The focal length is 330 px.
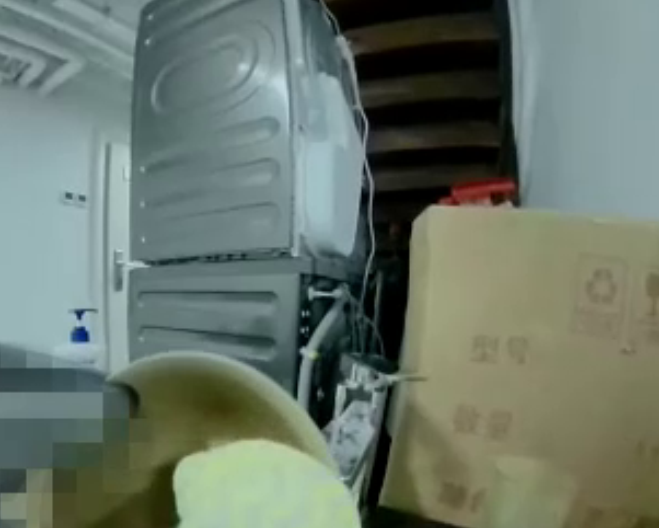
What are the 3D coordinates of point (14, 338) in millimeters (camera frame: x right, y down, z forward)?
(-1879, 337, 1374)

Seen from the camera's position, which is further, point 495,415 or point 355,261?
point 355,261

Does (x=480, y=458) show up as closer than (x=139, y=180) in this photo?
Yes

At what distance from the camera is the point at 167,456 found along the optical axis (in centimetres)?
11.4

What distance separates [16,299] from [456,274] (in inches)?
88.90

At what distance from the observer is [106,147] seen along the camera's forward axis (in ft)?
7.147

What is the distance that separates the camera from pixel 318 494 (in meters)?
0.071

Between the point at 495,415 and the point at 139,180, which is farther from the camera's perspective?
the point at 139,180

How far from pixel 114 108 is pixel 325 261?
99.71 inches

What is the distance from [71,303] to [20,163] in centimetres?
101.3

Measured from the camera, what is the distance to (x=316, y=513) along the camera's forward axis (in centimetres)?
6.9

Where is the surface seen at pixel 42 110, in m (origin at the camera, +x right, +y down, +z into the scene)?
(-1.753, -1.198, 1.694)

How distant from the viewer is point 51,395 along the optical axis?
0.074 meters

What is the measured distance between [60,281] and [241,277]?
1.906m

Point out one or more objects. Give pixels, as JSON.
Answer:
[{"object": "cloth", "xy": [244, 496]}]

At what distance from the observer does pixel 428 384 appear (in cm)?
33.6

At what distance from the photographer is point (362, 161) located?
97.8 cm

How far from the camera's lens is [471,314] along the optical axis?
32.7 cm
